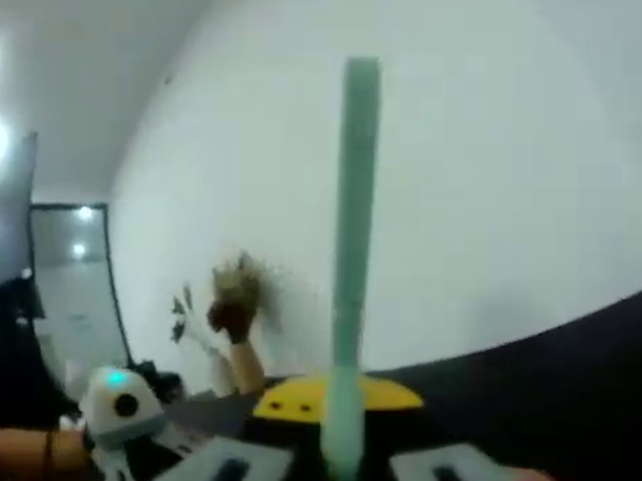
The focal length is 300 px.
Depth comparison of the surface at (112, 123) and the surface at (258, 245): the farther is the surface at (112, 123).
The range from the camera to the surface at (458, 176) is 0.478 m.
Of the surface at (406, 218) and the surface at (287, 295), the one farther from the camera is the surface at (287, 295).
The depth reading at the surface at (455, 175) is 0.481 m.
